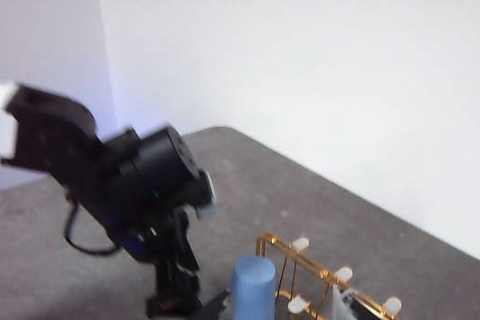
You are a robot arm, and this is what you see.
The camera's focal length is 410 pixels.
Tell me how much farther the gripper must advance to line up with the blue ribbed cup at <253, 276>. 36.8 centimetres.
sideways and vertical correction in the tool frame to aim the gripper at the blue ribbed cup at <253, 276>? Left by 4.8 centimetres, down by 19.5 centimetres.
